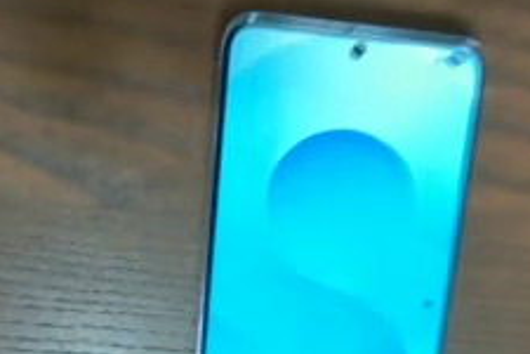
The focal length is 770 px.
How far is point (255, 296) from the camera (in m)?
0.21
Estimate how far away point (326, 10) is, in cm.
20.2
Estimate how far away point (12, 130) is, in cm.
19.9
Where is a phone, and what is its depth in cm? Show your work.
Position in the image: (347, 95)
Endpoints: (206, 269), (450, 291)
Span in the image = √((450 − 206)² + (291 − 269)²) = 245 px
Actual span ≈ 6.8 cm
Distance = focal length × actual span ÷ span in the image = 770 × 6.8 ÷ 245 = 21.4 cm
